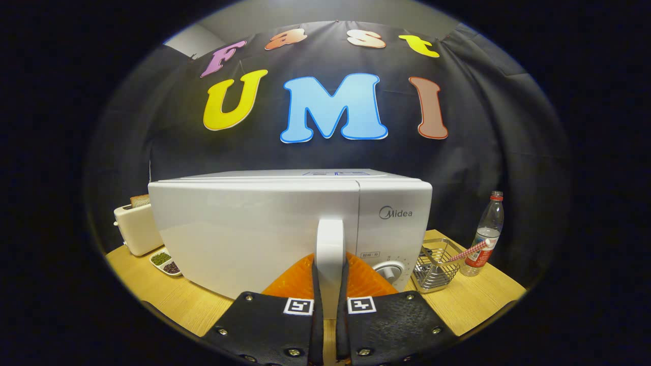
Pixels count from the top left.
The distance from the camera to the microwave located at [285, 229] is 13 centimeters.
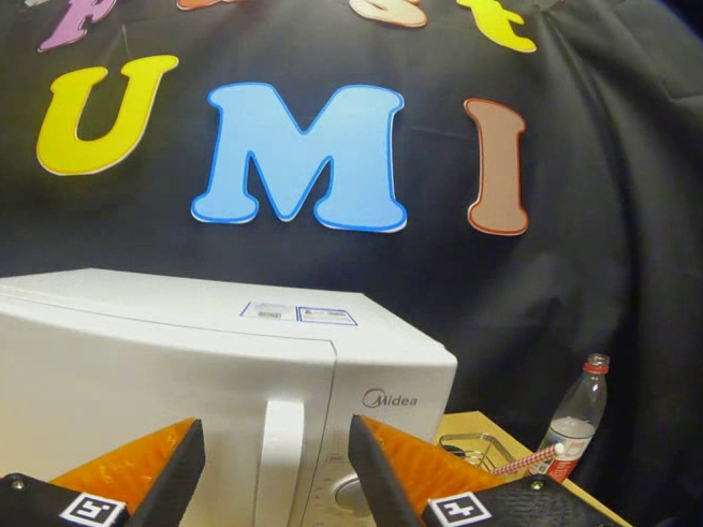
The distance from the camera to the striped straw located at [528, 463] is 24 centimeters.
